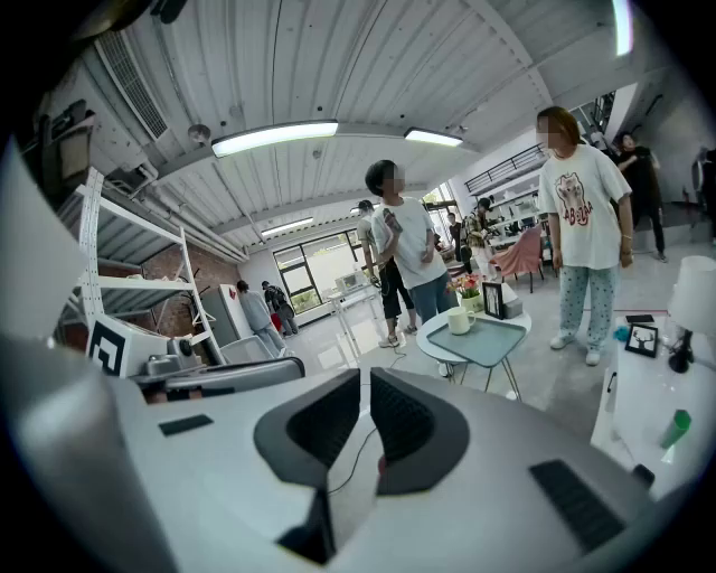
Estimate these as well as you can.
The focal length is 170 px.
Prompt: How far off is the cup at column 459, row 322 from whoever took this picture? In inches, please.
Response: 23.7

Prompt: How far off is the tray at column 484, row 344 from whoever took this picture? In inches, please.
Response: 19.4

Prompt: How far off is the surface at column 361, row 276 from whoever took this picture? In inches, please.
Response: 110.3

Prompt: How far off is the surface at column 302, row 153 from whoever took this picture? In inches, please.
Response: 76.8

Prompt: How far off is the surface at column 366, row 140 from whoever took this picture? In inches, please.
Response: 82.1

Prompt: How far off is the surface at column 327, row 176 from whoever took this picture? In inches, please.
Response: 107.4

